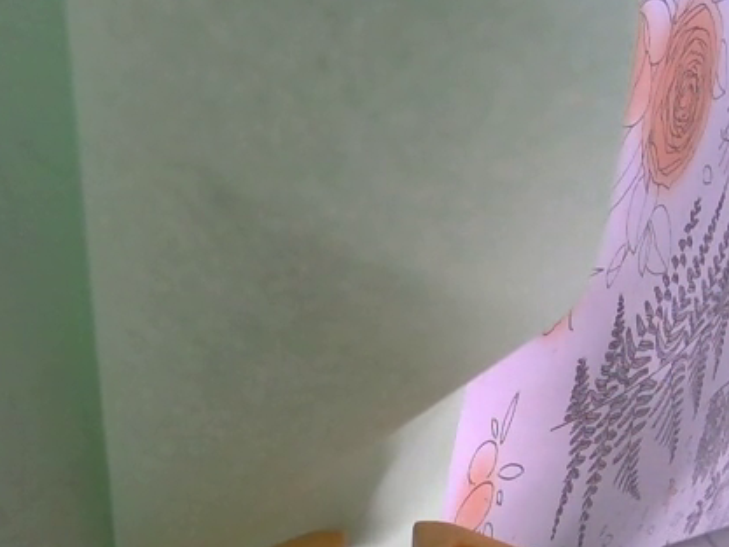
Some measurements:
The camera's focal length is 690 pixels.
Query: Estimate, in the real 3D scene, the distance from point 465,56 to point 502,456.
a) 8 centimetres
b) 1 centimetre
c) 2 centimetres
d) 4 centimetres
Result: a
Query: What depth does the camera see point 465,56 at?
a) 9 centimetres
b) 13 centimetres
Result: a
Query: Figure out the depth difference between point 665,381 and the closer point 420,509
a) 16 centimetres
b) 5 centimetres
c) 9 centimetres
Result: c
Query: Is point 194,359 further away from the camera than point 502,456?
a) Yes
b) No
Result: b
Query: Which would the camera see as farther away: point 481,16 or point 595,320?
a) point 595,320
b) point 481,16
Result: a
